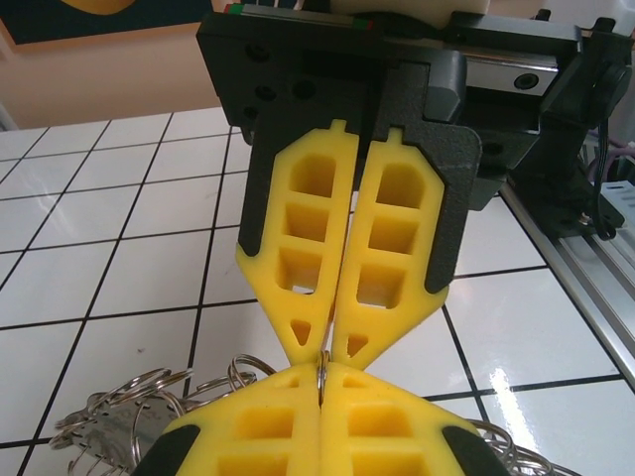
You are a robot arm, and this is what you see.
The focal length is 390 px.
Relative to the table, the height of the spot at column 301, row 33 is 23 cm.
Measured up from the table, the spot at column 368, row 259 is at 19 cm.
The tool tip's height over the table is 17 cm.
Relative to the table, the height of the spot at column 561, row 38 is 23 cm.
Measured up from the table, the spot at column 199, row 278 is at 0 cm.
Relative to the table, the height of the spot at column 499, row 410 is 0 cm.
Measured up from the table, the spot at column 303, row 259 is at 19 cm.
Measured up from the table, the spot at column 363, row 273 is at 19 cm.
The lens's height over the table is 26 cm.
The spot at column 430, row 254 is 19 cm above the table.
